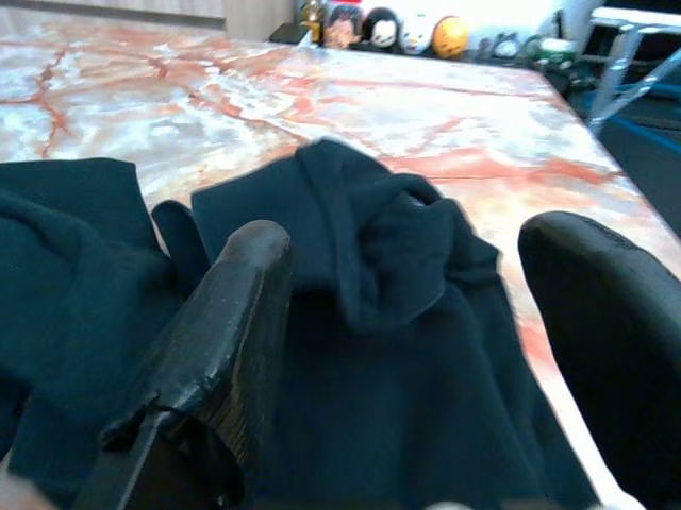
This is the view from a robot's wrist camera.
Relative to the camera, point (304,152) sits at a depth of 20.3 centimetres.
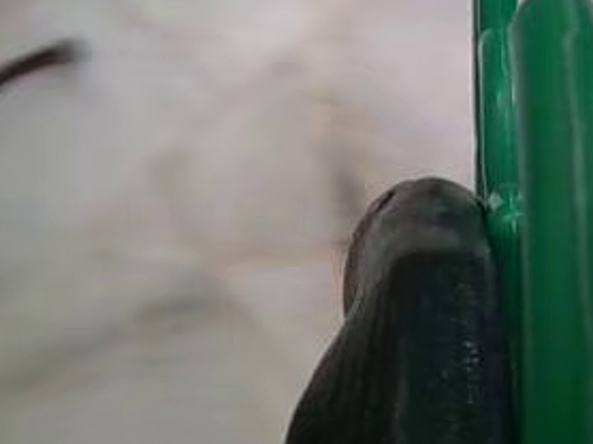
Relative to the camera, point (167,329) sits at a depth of 88.5 centimetres.
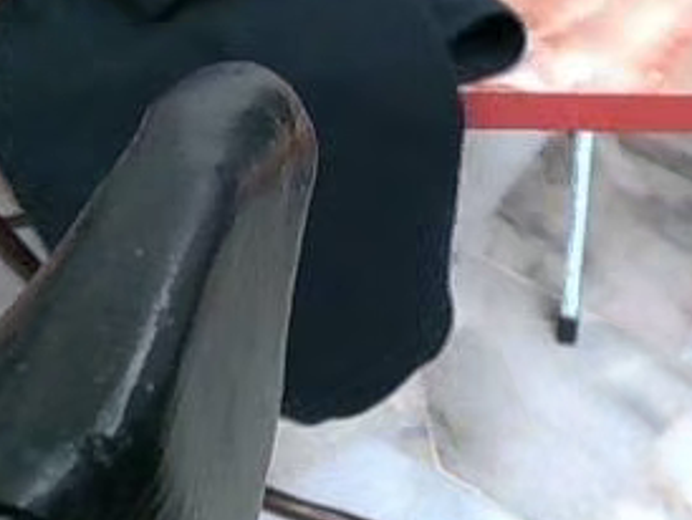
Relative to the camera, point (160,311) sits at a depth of 6.4 centimetres.
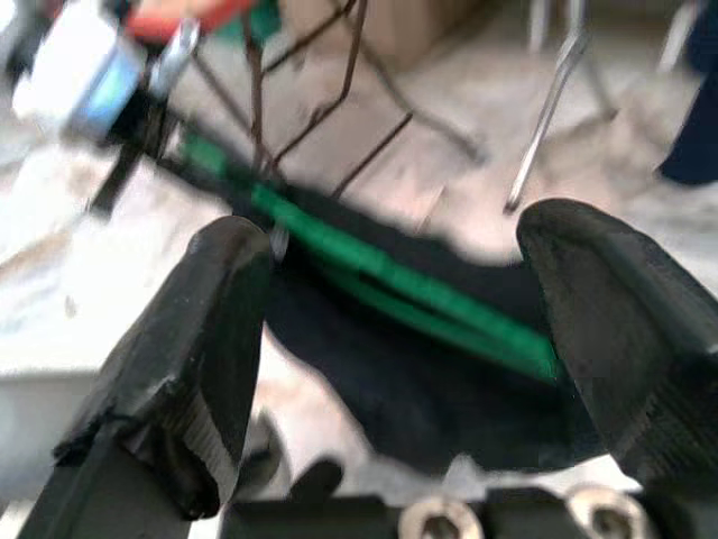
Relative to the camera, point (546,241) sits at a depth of 9.2 centimetres.
